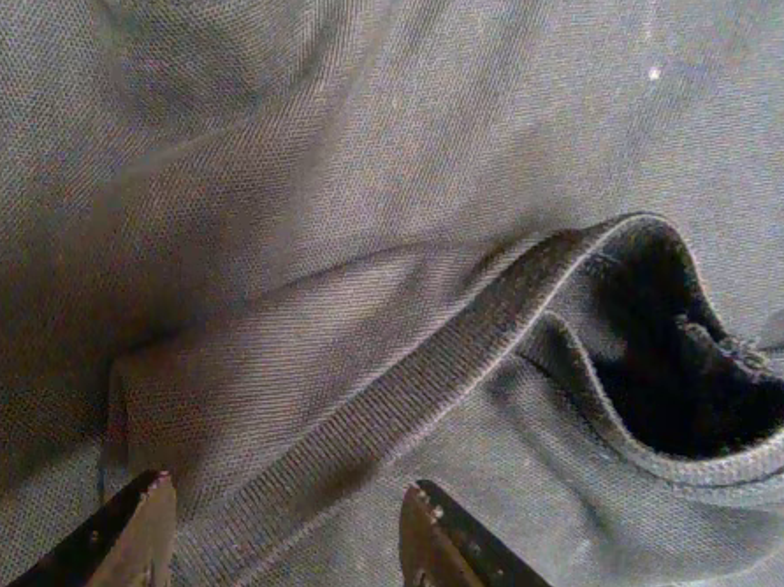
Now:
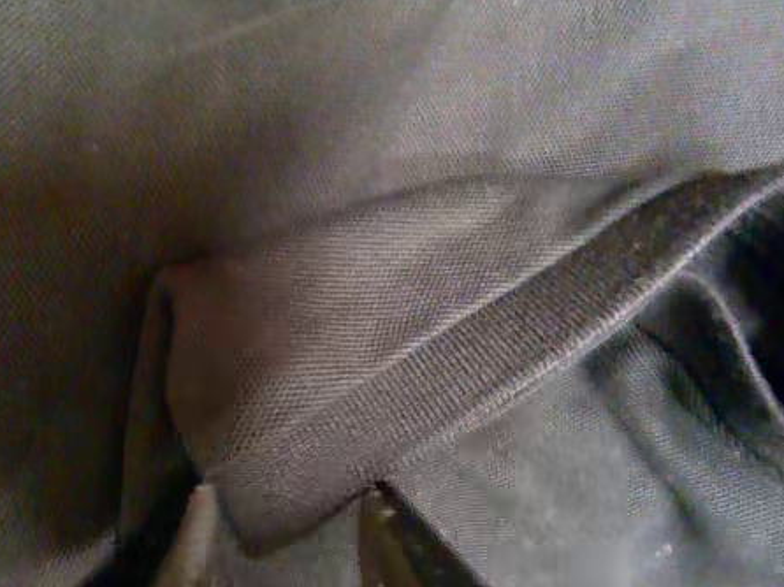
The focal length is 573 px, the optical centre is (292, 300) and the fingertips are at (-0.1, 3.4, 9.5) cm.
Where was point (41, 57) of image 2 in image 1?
[15, 188]
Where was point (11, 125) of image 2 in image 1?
out of view
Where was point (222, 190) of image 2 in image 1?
[166, 285]
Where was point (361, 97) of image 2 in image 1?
[273, 195]
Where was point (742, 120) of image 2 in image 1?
[592, 178]
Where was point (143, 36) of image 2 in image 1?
[93, 164]
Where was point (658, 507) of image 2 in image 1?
[569, 507]
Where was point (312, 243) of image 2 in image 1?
[245, 330]
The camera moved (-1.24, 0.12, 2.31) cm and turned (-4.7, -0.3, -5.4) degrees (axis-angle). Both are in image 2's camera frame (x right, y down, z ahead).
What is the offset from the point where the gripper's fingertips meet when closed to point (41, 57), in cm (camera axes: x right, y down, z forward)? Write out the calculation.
In image 1: (15, 188)
Lens distortion: small
Without the rotation = (15, 188) rotated by (4.7, 0.3, 5.4) degrees = (27, 113)
Shift in y = 113 - 57 = 56 px
Pixels from centre = 113 - 300 = -187 px
Depth = (focal length * move down - pixels from centre * move ahead) / shift = (573 * 0.12 - (-187) * 2.31) / 56 = (68.76 - (-431.97)) / 56 = 500.73 / 56 = 8.9 cm
Right of the camera = (x - centre x) * depth / focal length = (41 - 292) * 8.9 / 573 = -3.9 cm
Down from the camera = (y - centre y) * depth / focal length = (57 - 300) * 8.9 / 573 = -3.8 cm
From the fingertips = (right, down, depth) - fingertips = (-3.9, -3.8, 8.9) - (-0.1, 3.4, 9.5) = (-3.8, -7.2, -0.6) cm
Is that point where the fingertips would close? no
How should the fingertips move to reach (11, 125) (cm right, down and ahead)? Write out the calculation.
In image 1: out of view, so can't triangulate
Depth ~ 9.6 cm
Right of the camera = (x - centre x) * depth / focal length = (11 - 292) * 9.6 / 573 = -4.7 cm
Down from the camera = (y - centre y) * depth / focal length = (125 - 300) * 9.6 / 573 = -2.9 cm
From the fingertips = (right, down, depth) - fingertips = (-4.7, -2.9, 9.6) - (-0.1, 3.4, 9.5) = (-4.6, -6.3, 0.1) cm
Is that point where the fingertips would close? no
